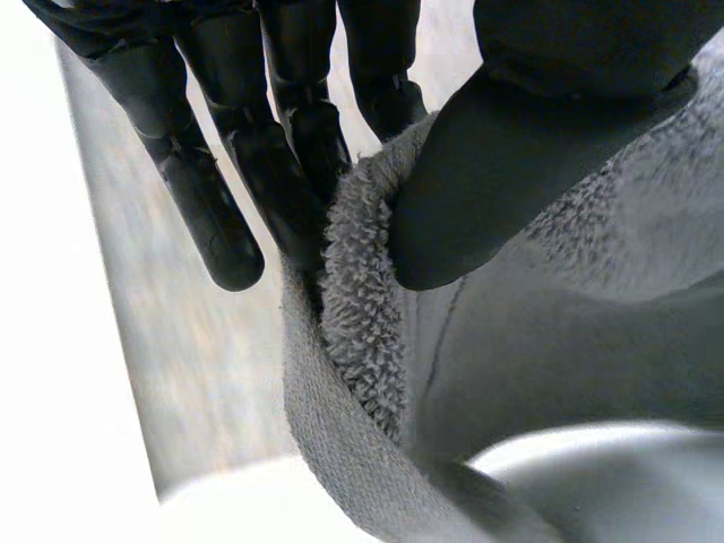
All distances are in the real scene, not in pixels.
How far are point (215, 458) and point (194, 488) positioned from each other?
4.4 centimetres

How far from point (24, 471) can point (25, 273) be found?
0.20 meters

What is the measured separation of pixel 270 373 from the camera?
1.964ft

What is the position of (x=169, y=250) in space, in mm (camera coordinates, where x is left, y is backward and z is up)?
(259, -592, 33)

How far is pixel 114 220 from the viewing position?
588 millimetres

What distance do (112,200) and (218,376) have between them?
0.27 m

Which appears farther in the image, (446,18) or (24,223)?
(446,18)

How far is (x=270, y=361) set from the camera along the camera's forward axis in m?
0.60

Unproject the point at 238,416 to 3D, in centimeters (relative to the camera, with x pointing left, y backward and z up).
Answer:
(16.8, -59.6, -19.1)

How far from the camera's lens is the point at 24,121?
535mm

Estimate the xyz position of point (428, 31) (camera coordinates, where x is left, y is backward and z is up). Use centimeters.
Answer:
(-8.9, -60.6, 33.6)

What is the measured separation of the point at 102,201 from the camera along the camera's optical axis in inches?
23.11

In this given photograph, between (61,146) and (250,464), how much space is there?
0.48 meters

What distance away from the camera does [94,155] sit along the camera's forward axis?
1.922 ft

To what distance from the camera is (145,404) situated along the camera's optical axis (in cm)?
59.1

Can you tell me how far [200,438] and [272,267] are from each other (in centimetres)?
24.9

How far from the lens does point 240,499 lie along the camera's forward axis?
53.7 cm

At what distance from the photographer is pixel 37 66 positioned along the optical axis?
56.0 cm

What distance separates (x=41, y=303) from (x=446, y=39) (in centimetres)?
60.1
